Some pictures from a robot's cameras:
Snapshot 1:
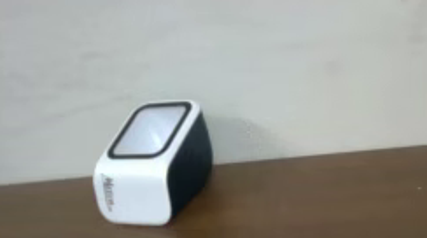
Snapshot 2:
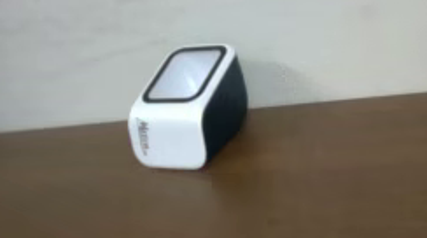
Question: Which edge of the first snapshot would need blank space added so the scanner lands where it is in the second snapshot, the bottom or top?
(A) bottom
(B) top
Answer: (A) bottom

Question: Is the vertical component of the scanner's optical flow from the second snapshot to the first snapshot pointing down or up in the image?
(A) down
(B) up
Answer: (A) down

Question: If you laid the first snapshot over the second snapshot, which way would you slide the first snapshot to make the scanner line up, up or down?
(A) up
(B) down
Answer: (A) up

